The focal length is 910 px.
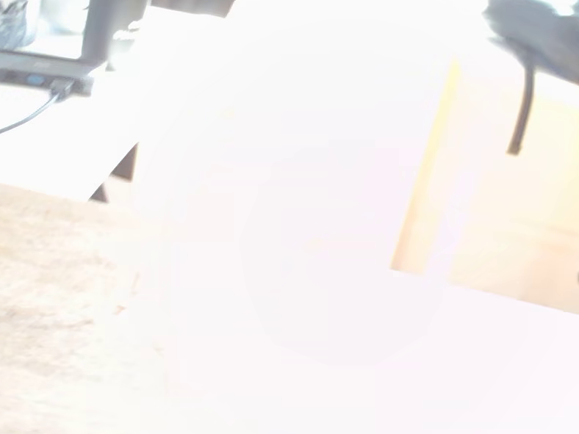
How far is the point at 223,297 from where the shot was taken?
1.669 ft

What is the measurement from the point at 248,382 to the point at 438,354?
0.380ft

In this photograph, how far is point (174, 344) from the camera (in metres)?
0.464

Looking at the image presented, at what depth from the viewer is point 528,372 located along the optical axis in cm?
50.1

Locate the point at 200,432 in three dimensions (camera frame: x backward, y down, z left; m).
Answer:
(-0.409, 0.099, 0.042)

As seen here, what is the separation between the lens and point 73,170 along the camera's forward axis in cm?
61.9

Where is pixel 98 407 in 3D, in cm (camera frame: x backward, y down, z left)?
(-41.0, 8.8, 9.0)

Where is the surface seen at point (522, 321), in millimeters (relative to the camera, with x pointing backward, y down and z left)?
(-550, 64, -144)

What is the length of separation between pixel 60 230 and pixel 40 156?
0.363ft

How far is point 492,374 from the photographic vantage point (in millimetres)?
493

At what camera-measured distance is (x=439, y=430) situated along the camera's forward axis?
44.1 cm

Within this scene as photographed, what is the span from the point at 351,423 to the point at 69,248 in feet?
0.654

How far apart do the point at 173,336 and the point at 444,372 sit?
14.8cm

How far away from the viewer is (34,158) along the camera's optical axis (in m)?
0.618

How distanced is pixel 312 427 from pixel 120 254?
0.169 m

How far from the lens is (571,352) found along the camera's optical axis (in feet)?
1.728

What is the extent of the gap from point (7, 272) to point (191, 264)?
0.365ft

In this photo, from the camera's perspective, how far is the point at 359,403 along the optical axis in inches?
17.76
